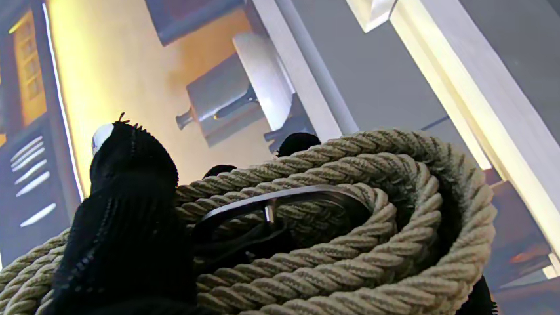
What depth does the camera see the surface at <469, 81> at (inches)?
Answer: About 14.6 in.
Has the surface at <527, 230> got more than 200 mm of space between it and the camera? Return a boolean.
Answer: True
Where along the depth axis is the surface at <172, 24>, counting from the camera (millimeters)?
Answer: About 540 mm.
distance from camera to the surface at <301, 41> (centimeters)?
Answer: About 45.4 cm.
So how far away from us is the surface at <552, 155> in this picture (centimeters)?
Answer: About 33.2 cm.
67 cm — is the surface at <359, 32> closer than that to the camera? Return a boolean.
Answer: True
